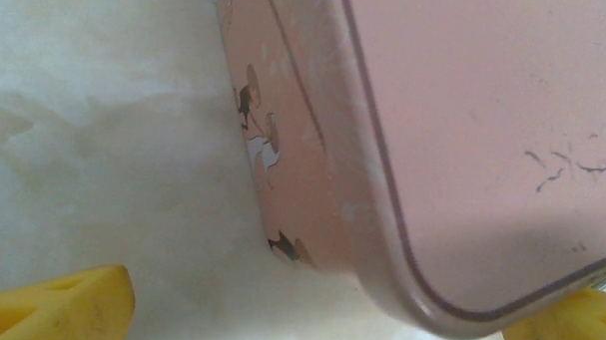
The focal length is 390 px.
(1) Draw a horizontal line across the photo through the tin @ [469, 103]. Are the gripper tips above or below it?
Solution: below
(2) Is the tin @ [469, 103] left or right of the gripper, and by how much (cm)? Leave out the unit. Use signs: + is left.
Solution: -2.5
